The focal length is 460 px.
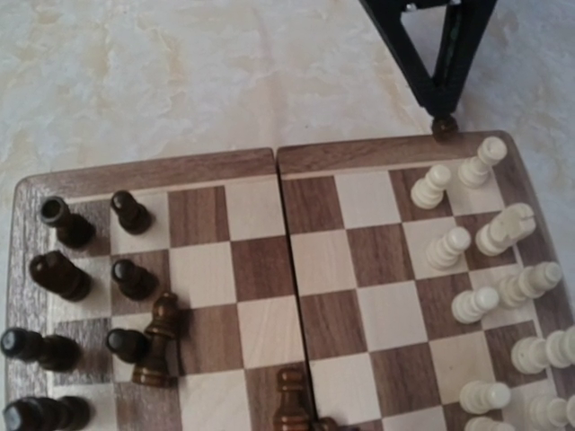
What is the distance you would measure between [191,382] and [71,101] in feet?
0.656

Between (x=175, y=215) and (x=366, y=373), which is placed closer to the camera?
(x=366, y=373)

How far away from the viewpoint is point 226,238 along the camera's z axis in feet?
0.733

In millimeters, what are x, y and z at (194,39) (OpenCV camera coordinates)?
(-62, -124, 307)

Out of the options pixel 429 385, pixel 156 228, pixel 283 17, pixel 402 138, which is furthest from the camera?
pixel 283 17

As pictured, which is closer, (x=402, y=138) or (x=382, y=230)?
(x=382, y=230)

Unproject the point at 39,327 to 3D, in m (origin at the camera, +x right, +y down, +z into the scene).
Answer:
(-0.118, 0.054, 0.202)

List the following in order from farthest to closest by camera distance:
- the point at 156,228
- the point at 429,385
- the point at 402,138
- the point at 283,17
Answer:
the point at 283,17
the point at 402,138
the point at 156,228
the point at 429,385

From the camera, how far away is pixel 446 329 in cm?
21.1

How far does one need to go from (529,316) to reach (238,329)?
0.482 ft

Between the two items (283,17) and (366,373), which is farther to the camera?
(283,17)

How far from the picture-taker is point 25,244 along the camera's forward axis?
21.8cm

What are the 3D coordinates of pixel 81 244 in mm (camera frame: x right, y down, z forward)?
(-101, 14, 217)

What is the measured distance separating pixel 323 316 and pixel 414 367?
49 mm

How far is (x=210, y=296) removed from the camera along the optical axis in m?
0.212

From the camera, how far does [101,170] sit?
23.5 centimetres

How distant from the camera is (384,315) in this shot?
212 millimetres

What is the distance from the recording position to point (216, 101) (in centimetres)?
28.7

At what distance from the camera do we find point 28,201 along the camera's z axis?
22.7cm

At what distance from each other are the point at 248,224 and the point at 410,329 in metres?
0.093

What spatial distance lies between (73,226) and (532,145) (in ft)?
0.934

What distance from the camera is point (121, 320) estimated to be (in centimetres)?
20.6

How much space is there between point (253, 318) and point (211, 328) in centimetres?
2.0
